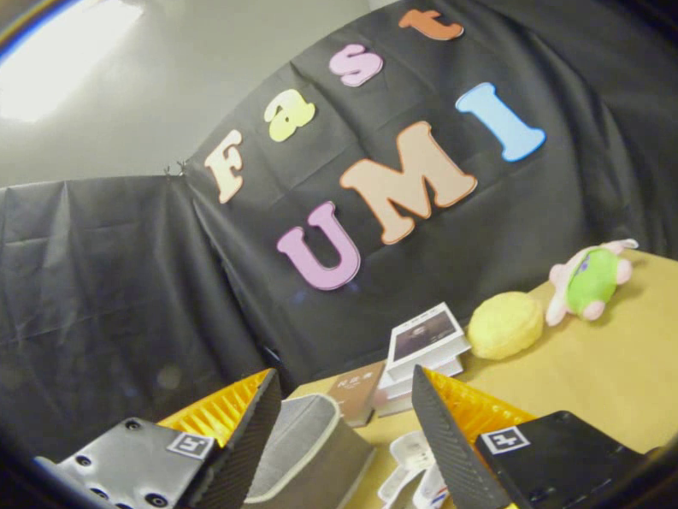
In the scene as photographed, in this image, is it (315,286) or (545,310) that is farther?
(315,286)

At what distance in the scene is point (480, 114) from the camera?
2.393 ft

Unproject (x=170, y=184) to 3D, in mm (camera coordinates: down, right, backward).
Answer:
(-493, -1023, -1434)

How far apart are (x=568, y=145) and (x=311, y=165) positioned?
3.124 feet

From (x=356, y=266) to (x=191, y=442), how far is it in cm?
98.1

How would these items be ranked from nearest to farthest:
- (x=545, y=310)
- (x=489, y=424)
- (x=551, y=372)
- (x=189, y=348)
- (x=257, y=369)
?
(x=489, y=424) < (x=551, y=372) < (x=545, y=310) < (x=189, y=348) < (x=257, y=369)

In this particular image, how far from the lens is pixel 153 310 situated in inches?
36.28

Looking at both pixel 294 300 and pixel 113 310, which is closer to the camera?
pixel 113 310

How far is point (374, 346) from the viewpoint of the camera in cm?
103.6

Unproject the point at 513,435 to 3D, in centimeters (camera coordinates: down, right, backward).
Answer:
(6.7, 5.6, -5.8)

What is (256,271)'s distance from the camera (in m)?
1.27

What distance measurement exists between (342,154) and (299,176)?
0.703 ft

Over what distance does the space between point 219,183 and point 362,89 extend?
0.90 m

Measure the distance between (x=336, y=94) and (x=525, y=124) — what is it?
72.8cm

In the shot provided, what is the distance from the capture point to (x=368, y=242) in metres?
1.00

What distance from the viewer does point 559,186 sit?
2.110 feet

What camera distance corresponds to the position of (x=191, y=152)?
1.52 meters

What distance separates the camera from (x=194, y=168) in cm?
145.4

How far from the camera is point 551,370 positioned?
323mm

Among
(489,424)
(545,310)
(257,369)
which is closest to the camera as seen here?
(489,424)

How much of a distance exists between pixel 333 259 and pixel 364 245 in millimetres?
147

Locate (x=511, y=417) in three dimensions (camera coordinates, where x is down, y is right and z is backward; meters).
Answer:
(0.075, 0.069, -0.078)

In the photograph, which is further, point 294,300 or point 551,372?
point 294,300
